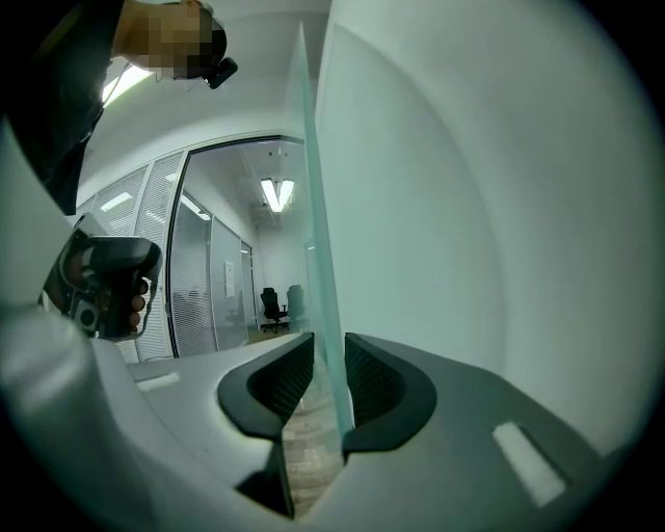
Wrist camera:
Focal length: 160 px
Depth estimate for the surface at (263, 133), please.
about 90.3 cm
